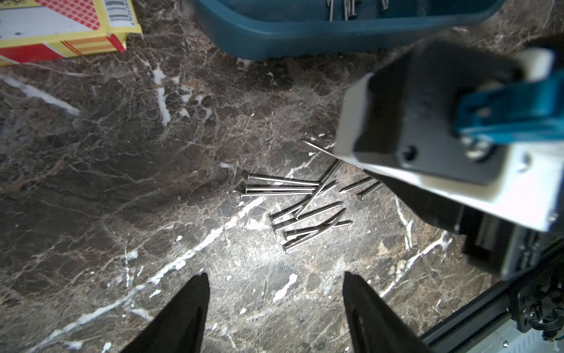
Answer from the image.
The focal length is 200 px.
- Between the box located at (305, 34) and the spot at (90, 45), how far is it?
a. 32.8cm b. 8.5cm c. 13.3cm d. 20.9cm
- c. 13.3cm
- which is deeper the box located at (305, 34) or the spot at (458, 24)
a. the box located at (305, 34) b. the spot at (458, 24)
- b. the spot at (458, 24)
- What distance separates the spot at (119, 312) from the spot at (434, 298)?
a. 33.1cm b. 60.0cm c. 18.3cm
- a. 33.1cm
- How much distance separates the camera from the spot at (90, 45)?
a. 23.1cm b. 3.5cm c. 12.4cm d. 6.6cm
- c. 12.4cm
- Give an estimate of the distance between the spot at (46, 254) and the spot at (43, 102).
a. 14.1cm b. 9.7cm
- b. 9.7cm
